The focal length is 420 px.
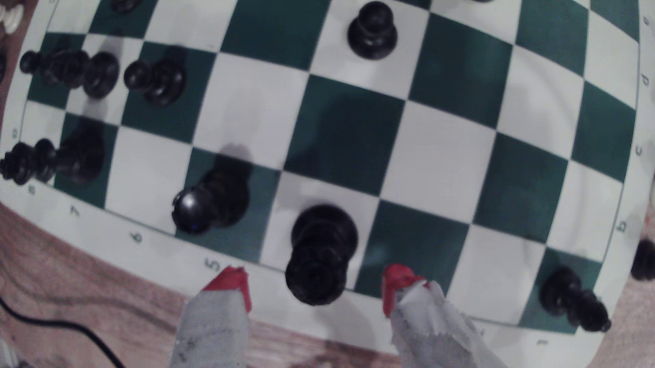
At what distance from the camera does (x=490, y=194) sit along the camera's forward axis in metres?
0.162

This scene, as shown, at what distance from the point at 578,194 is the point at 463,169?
0.193 ft

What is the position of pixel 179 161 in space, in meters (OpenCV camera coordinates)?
(-0.067, -0.013, 0.160)

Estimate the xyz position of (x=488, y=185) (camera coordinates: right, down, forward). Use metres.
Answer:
(0.058, -0.003, 0.161)

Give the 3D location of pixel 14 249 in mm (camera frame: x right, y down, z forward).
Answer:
(-197, 34, 168)

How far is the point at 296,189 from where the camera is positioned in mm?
162

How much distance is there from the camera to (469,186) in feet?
0.530

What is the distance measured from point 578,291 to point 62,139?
24.6cm

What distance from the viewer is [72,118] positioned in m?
0.157

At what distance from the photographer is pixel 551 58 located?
0.153 m

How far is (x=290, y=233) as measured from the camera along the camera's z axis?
164 mm

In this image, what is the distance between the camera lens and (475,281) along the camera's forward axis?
166mm

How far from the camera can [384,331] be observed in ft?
0.554

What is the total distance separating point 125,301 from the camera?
0.557 ft

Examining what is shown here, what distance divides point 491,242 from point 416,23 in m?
0.094

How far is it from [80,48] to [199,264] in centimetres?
12.1

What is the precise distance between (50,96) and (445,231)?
7.85 inches

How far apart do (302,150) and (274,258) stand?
0.044 metres
